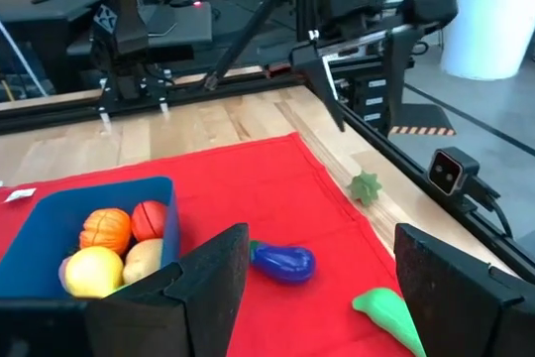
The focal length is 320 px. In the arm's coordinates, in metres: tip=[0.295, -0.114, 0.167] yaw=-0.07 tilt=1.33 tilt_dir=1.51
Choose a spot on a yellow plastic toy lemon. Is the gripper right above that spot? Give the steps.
Yellow plastic toy lemon: at (95, 264)
Where the gripper would land: below the image
Offset right in the image ≈ -0.180 m
Offset up in the image ≈ 0.103 m
Image right, in the arm's axes = (cos(yaw), sin(yaw)) = (cos(-0.07), sin(-0.07)) = (0.998, -0.070)
Image up, in the arm's axes = (-sin(yaw), cos(yaw)) = (0.070, 0.998)
Move = offset right × image right + offset up × image up = -0.180 × (0.998, -0.070) + 0.103 × (0.070, 0.998) = (-0.172, 0.115) m
Target = tip + move = (0.295, -0.114) + (-0.172, 0.115) = (0.123, 0.001) m
Length of the move = √((-0.172)² + 0.115²) = 0.207 m
Lined up (within 0.02 m)? 0.207 ≥ 0.02, so no
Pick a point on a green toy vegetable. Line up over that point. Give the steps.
Green toy vegetable: at (364, 187)
Where the gripper would land: below the image
Offset right in the image ≈ 0.068 m
Offset up in the image ≈ 0.228 m
Image right, in the arm's axes = (cos(yaw), sin(yaw)) = (cos(-0.07), sin(-0.07)) = (0.998, -0.070)
Image up, in the arm's axes = (-sin(yaw), cos(yaw)) = (0.070, 0.998)
Move = offset right × image right + offset up × image up = 0.068 × (0.998, -0.070) + 0.228 × (0.070, 0.998) = (0.084, 0.223) m
Target = tip + move = (0.295, -0.114) + (0.084, 0.223) = (0.379, 0.109) m
Length of the move = √(0.084² + 0.223²) = 0.238 m
Lined up before moving (within 0.02 m)? 0.238 ≥ 0.02, so no
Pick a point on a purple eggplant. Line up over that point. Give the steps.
Purple eggplant: at (286, 263)
Where the gripper would land: below the image
Offset right in the image ≈ -0.020 m
Offset up in the image ≈ 0.116 m
Image right, in the arm's axes = (cos(yaw), sin(yaw)) = (cos(-0.07), sin(-0.07)) = (0.998, -0.070)
Image up, in the arm's axes = (-sin(yaw), cos(yaw)) = (0.070, 0.998)
Move = offset right × image right + offset up × image up = -0.020 × (0.998, -0.070) + 0.116 × (0.070, 0.998) = (-0.012, 0.117) m
Target = tip + move = (0.295, -0.114) + (-0.012, 0.117) = (0.283, 0.003) m
Length of the move = √((-0.012)² + 0.117²) = 0.118 m
Lined up before moving (within 0.02 m)? 0.118 ≥ 0.02, so no
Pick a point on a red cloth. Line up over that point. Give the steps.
Red cloth: at (261, 183)
Where the gripper would land: below the image
Offset right in the image ≈ -0.058 m
Offset up in the image ≈ 0.271 m
Image right, in the arm's axes = (cos(yaw), sin(yaw)) = (cos(-0.07), sin(-0.07)) = (0.998, -0.070)
Image up, in the arm's axes = (-sin(yaw), cos(yaw)) = (0.070, 0.998)
Move = offset right × image right + offset up × image up = -0.058 × (0.998, -0.070) + 0.271 × (0.070, 0.998) = (-0.039, 0.275) m
Target = tip + move = (0.295, -0.114) + (-0.039, 0.275) = (0.256, 0.161) m
Length of the move = √((-0.039)² + 0.275²) = 0.278 m
Lined up before moving (within 0.02 m)? 0.278 ≥ 0.02, so no
